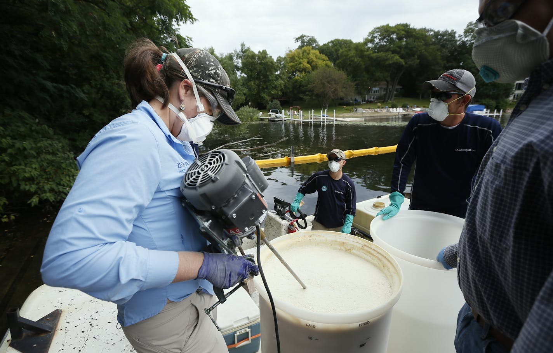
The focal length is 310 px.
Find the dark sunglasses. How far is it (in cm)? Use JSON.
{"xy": [219, 87], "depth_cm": 84.3}
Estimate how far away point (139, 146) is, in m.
0.595
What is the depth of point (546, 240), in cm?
42.7
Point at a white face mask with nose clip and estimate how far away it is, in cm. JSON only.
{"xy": [195, 123], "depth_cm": 84.3}
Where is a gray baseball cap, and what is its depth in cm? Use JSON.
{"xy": [211, 80], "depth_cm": 82.2}
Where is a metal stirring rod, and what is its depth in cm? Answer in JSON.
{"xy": [280, 258], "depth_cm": 78.7}
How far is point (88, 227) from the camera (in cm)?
53.6
